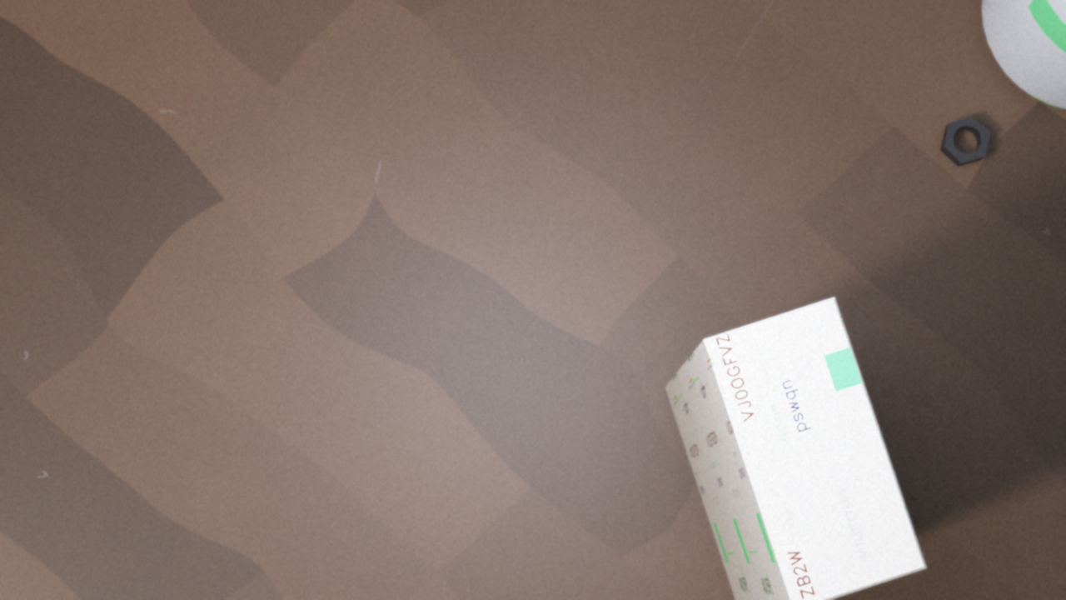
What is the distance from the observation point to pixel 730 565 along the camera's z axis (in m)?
0.86

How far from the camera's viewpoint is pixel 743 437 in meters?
0.71

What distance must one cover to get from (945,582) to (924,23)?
0.695ft

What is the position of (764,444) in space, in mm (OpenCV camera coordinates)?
(68, 43, 706)

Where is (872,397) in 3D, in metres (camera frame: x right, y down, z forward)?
(0.127, 0.037, 0.897)

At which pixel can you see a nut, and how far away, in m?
(969, 127), 0.901 m

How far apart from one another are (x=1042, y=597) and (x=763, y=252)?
0.17 m

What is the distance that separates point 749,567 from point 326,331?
0.20m

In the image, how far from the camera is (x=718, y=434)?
0.76 m

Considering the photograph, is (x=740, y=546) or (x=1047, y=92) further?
(x=1047, y=92)

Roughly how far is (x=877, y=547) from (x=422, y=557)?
0.24m

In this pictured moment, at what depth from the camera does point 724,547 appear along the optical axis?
0.86 metres

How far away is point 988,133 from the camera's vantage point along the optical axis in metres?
0.90

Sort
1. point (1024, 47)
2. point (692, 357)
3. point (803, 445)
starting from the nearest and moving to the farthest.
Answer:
point (803, 445)
point (692, 357)
point (1024, 47)

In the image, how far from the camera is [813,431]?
70.6 centimetres

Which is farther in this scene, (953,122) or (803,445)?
(953,122)

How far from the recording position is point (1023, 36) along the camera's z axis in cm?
86.0

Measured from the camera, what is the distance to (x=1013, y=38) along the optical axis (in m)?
0.87
